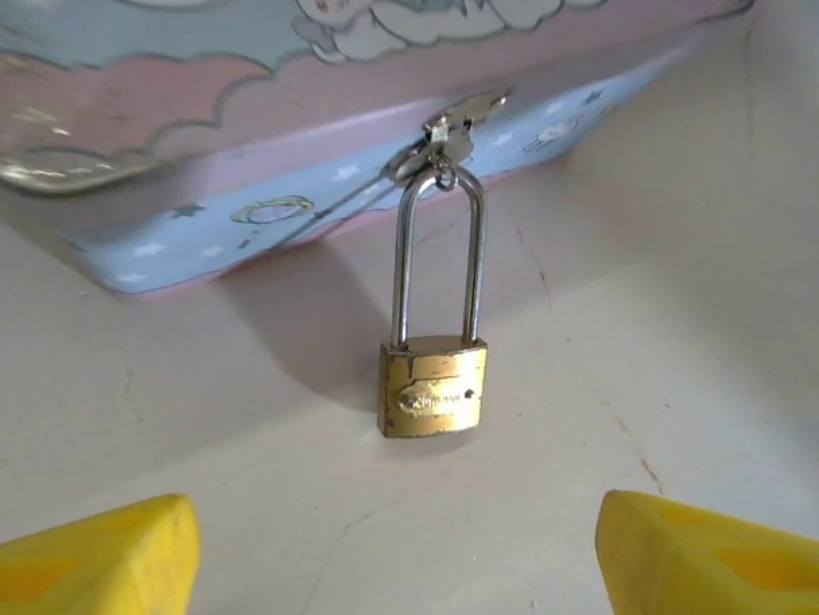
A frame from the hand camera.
### Is the pastel cartoon tin at column 228, row 150 positioned less than 9 cm from the arm's fingertips? Return a boolean.
True

### In this image, is the small brass padlock at column 431, row 386 less than 7.6 cm from the tips of the fingers? Return a boolean.
True

